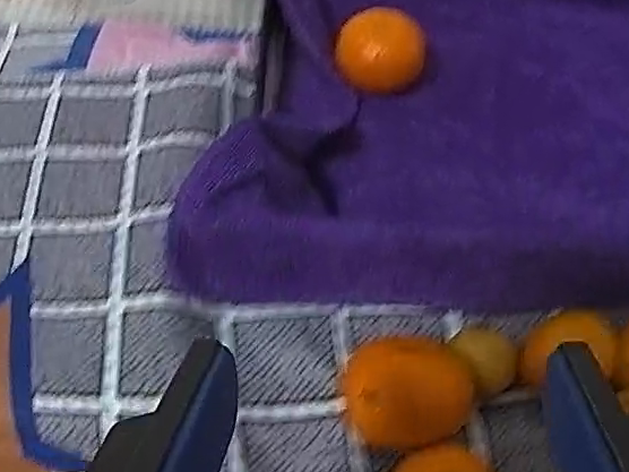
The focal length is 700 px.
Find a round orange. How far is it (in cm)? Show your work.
Position in the image: (379, 50)
Edge pixels: (335, 50), (425, 50)
Size in pixels = 425 - 335 = 90 px
True size ~ 4.1 cm
Depth = focal length * true size / size in pixels = 700 * 4.1 / 90 = 31.9 cm
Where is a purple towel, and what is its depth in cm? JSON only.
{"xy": [543, 166], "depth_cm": 30.9}
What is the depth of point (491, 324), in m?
0.252
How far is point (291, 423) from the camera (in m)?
0.219
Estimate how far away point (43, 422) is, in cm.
19.8
